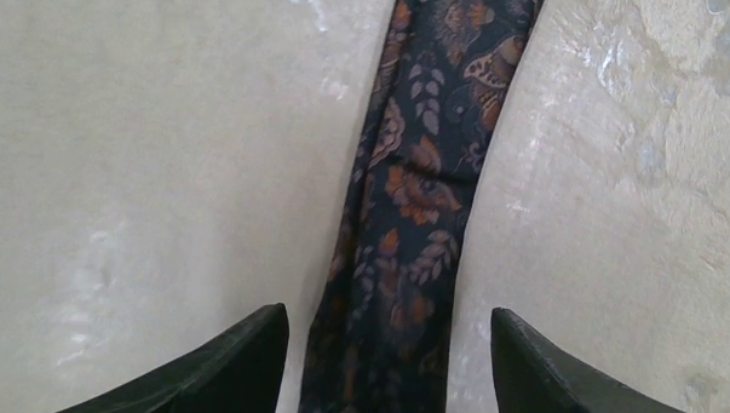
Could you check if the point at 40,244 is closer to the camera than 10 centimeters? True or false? False
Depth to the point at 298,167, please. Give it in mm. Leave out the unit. 162
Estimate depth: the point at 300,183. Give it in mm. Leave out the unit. 163
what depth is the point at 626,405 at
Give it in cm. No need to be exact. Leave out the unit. 8
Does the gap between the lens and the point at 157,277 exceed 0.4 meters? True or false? False
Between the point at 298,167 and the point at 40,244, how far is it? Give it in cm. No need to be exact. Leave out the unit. 8
